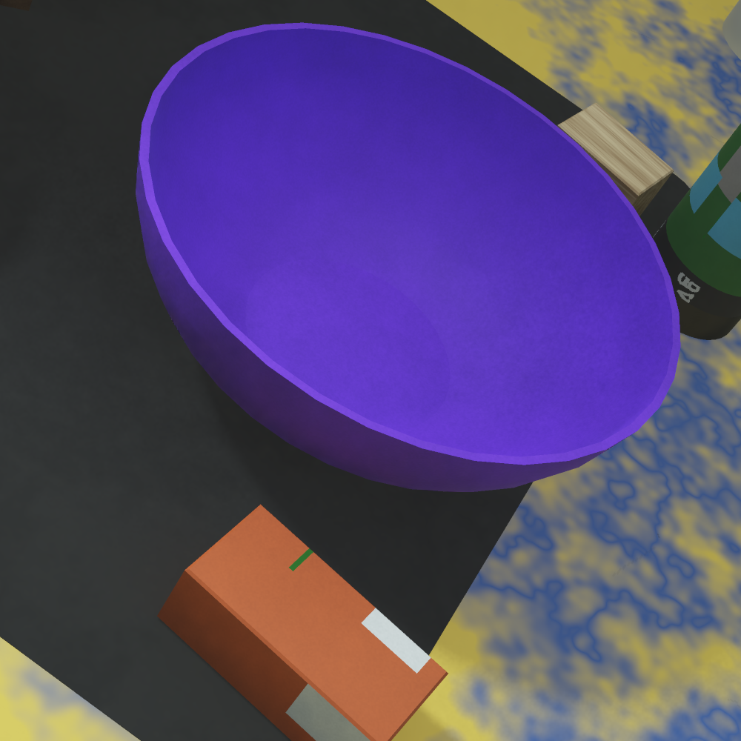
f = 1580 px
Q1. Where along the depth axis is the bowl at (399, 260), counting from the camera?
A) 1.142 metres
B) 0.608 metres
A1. B)

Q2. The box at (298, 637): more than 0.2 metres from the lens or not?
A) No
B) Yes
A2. B)

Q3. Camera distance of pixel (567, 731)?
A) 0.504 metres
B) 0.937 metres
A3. A)

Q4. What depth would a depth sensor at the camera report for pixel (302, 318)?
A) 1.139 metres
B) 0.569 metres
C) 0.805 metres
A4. B)

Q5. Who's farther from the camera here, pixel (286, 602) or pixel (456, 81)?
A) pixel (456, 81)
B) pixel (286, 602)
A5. A)

